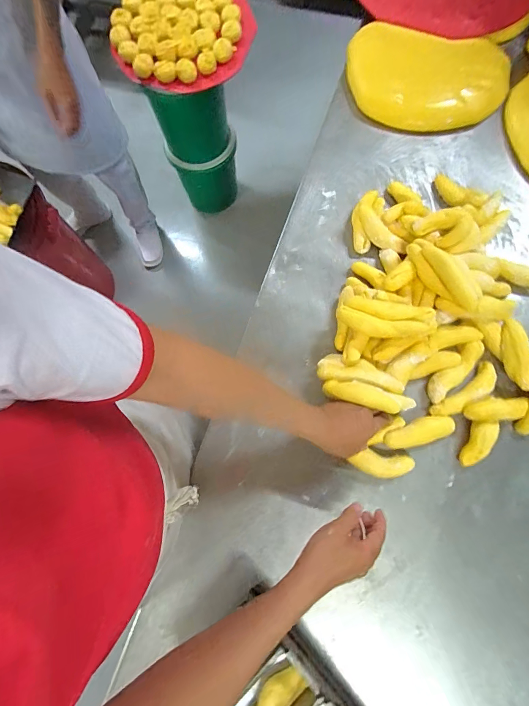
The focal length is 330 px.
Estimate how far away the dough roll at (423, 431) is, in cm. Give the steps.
Edges: (383, 443), (454, 421)
Physical size ≈ 12.6 cm
Size in pixels = √((454 - 383)² + (443 - 421)²) = 74 px
Distance from the camera = focal length · physical size / size in pixels = 330 · 12.6 / 74 = 56.2 cm
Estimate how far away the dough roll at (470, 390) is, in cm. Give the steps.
Edges: (431, 415), (492, 363)
Physical size ≈ 13.6 cm
Size in pixels = √((492 - 431)² + (415 - 363)²) = 80 px
Distance from the camera = focal length · physical size / size in pixels = 330 · 13.6 / 80 = 56.1 cm
